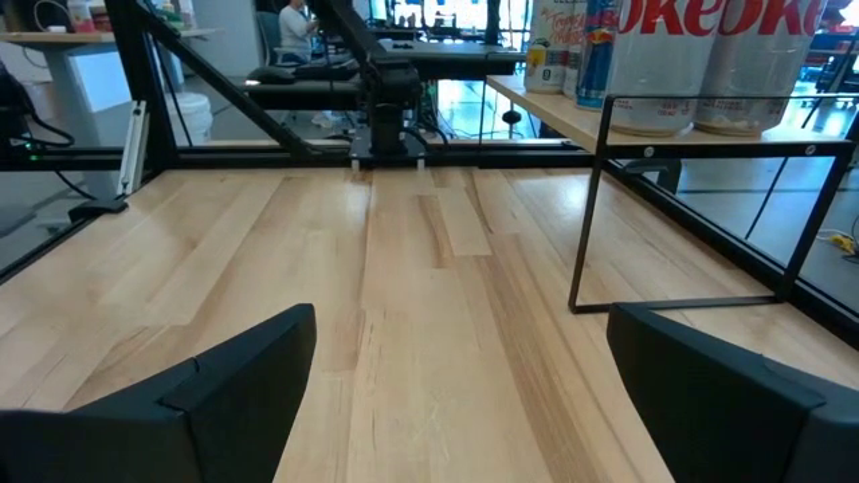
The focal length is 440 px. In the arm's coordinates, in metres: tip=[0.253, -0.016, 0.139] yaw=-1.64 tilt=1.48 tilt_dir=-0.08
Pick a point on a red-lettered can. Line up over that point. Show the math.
Red-lettered can: at (768, 27)
Where the gripper would land: below the picture
Gap right in the picture ≈ 0.232 m
Gap up in the picture ≈ 0.253 m
Picture right, in the arm's axes = (cos(yaw), sin(yaw)) = (cos(-1.64), sin(-1.64)) = (-0.069, -0.998)
Picture up, in the arm's axes = (-sin(yaw), cos(yaw)) = (0.998, -0.069)
Move = gap right · picture right + gap up · picture up = 0.232 · (-0.069, -0.998) + 0.253 · (0.998, -0.069) = (0.236, -0.249) m
Goal = tip + move = (0.253, -0.016) + (0.236, -0.249) = (0.489, -0.265) m
Length of the move = √(0.236² + (-0.249)²) = 0.343 m
Lined up already (within 0.02 m)? 0.343 ≥ 0.02, so no
